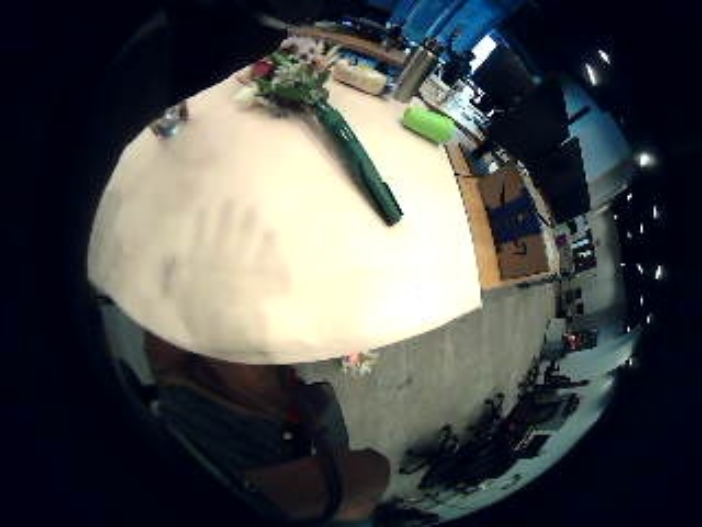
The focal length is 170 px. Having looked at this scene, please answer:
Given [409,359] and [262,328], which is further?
[409,359]

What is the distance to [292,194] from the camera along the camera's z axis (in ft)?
0.816

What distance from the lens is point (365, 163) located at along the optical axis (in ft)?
0.907

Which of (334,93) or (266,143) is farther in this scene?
(334,93)

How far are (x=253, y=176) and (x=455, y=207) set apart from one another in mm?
468

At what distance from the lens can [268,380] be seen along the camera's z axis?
304 millimetres

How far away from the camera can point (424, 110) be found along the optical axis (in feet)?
1.293

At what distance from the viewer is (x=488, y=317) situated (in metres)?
1.498

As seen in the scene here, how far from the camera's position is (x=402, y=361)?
106.5 centimetres

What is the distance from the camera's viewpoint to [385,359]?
1.021m

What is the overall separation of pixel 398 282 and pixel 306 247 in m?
0.157

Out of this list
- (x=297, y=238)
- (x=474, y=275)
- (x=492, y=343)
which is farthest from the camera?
(x=492, y=343)

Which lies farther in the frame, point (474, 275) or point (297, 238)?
point (474, 275)

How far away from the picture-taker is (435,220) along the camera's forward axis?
35.8 centimetres

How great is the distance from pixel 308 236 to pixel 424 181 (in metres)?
0.316

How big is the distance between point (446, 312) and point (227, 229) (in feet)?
1.316

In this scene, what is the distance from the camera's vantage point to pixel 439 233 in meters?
0.350

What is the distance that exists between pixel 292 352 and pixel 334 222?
19.3 centimetres

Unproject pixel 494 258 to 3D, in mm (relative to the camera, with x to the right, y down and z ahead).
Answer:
(513, 66, 506)

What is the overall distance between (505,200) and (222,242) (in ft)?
2.750

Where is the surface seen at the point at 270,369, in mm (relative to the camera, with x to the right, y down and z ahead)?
(-215, 336, 339)

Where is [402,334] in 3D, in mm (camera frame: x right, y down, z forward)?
(78, 154, 247)

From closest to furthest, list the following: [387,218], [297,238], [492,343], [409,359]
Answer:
[297,238] < [387,218] < [409,359] < [492,343]
